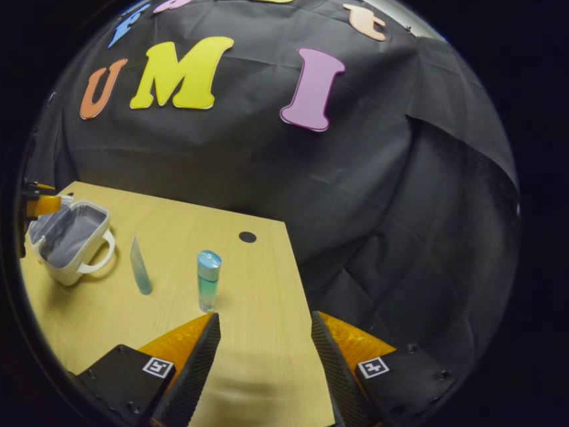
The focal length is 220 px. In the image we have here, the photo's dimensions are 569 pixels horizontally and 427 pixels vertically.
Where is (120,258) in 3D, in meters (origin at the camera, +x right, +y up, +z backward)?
(-0.374, -0.106, -0.384)

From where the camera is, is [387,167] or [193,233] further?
[387,167]

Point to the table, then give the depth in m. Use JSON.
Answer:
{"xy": [254, 353], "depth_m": 0.292}

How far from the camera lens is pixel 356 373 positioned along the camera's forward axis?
6.4 centimetres

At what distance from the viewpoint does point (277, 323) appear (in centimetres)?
37.4

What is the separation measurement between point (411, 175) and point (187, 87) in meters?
0.826

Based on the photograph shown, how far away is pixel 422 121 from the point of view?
652 millimetres

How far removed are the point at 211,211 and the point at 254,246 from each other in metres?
0.223

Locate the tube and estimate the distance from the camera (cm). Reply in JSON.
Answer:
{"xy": [140, 266], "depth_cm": 30.1}

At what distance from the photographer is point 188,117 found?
55.8 centimetres

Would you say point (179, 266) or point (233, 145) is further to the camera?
point (233, 145)

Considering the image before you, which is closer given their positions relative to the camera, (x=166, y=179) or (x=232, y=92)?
(x=232, y=92)

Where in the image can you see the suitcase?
(68,237)

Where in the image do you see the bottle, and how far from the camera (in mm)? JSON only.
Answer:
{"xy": [208, 279], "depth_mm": 291}

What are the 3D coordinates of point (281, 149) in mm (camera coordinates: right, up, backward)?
(-4, 226, -650)

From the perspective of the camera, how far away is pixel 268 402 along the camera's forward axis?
8.12 inches

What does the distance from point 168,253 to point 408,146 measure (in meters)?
0.888

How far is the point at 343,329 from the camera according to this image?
0.108 m

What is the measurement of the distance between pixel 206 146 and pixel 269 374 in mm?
677

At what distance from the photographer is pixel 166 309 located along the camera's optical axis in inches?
12.59

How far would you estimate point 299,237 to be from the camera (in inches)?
32.81
